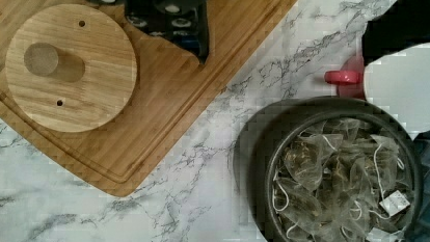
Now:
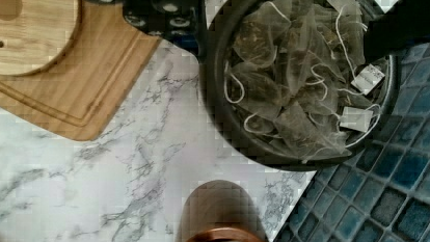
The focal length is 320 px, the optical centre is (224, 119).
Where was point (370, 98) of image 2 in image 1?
[394, 220]
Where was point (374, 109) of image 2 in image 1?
[398, 234]
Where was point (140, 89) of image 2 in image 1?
[177, 152]
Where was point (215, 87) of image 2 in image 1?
[263, 193]
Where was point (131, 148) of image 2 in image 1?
[160, 205]
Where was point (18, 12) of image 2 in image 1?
[80, 76]
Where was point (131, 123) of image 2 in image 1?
[164, 182]
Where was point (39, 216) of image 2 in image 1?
out of view
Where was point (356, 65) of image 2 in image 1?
[386, 189]
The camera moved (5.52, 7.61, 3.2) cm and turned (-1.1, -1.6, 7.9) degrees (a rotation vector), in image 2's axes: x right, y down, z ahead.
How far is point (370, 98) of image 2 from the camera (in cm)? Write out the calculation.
In image 1: (394, 220)
Lens distortion: small
With the camera's turn undone = (394, 220) rotated by (1.1, 1.6, -7.9) degrees = (417, 190)
Parallax in y = 190 − 98 = 92 px
Pixels from centre = 190 − 119 = 71 px
Depth = (focal length × move down − pixels from centre × move ahead) / parallax = (320 × 7.61 − 71 × 3.2) / 92 = (2435.2 − 227.2) / 92 = 2208 / 92 = 24.0 cm
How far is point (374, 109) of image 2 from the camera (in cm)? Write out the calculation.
In image 1: (398, 234)
Lens distortion: small
With the camera's turn undone = (398, 234) rotated by (1.1, 1.6, -7.9) degrees = (423, 203)
Parallax in y = 203 − 109 = 94 px
Pixels from centre = 203 − 119 = 84 px
Depth = (focal length × move down − pixels from centre × move ahead) / parallax = (320 × 7.61 − 84 × 3.2) / 94 = (2435.2 − 268.8) / 94 = 2166.4 / 94 = 23.0 cm
